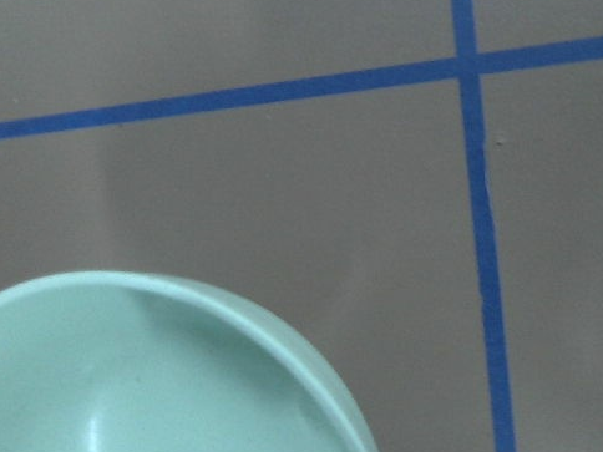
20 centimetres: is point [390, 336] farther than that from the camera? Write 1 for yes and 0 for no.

1

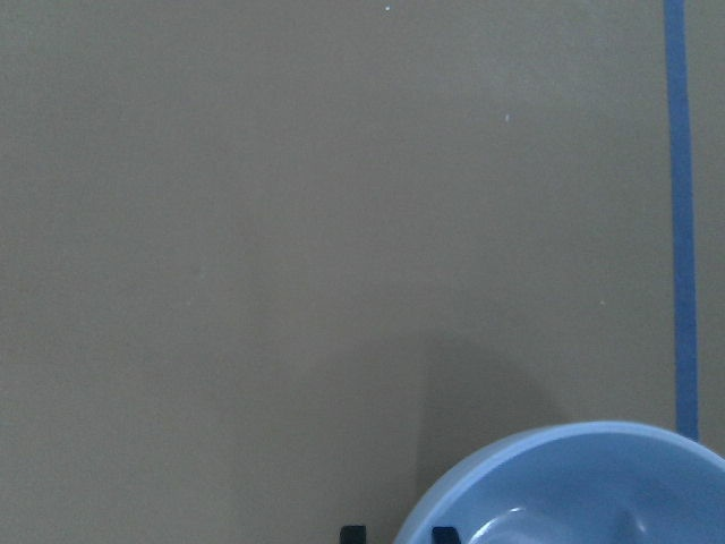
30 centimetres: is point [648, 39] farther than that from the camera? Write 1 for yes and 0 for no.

0

